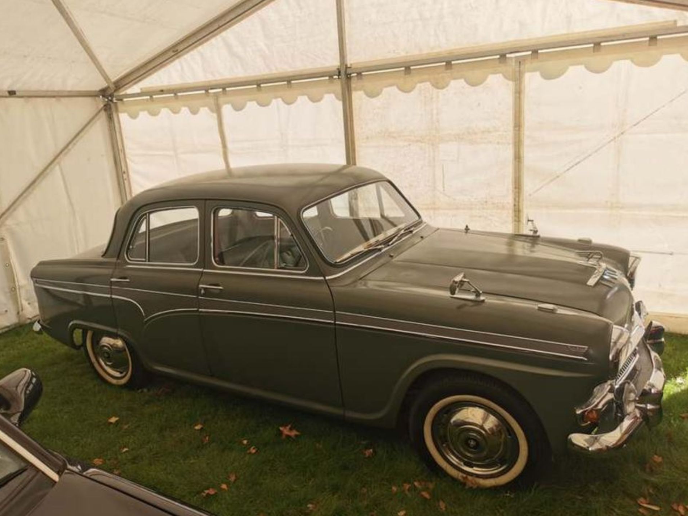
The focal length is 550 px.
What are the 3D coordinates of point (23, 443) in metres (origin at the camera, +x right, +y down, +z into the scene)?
(-1.21, 0.70, 2.09)

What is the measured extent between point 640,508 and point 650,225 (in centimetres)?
283

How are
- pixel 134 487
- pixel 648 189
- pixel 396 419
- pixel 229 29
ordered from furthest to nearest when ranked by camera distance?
pixel 229 29
pixel 648 189
pixel 396 419
pixel 134 487

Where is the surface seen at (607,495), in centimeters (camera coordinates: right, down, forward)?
(148, 134, 311)

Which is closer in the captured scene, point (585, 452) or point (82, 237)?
point (585, 452)

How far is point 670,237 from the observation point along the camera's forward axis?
16.3 ft

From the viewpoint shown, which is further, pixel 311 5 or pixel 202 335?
pixel 311 5

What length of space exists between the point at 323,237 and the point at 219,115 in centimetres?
374

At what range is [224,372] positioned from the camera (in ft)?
13.0

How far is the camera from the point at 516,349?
2.85m

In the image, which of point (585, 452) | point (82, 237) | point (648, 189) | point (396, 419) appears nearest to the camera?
point (585, 452)

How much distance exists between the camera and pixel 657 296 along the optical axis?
5.16 meters

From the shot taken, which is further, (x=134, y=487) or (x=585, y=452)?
(x=585, y=452)

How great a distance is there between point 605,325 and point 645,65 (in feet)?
9.57

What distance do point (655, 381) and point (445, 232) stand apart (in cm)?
178

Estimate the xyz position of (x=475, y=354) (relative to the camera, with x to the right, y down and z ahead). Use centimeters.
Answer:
(70, 52, 296)

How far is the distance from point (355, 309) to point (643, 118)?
3288 millimetres

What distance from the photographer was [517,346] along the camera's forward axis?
2.85m

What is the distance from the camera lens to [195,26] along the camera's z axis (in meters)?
6.33

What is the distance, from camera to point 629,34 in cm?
455

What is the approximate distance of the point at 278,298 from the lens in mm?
3535

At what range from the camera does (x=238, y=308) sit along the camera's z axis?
3.70 metres

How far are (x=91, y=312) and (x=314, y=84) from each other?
324 cm
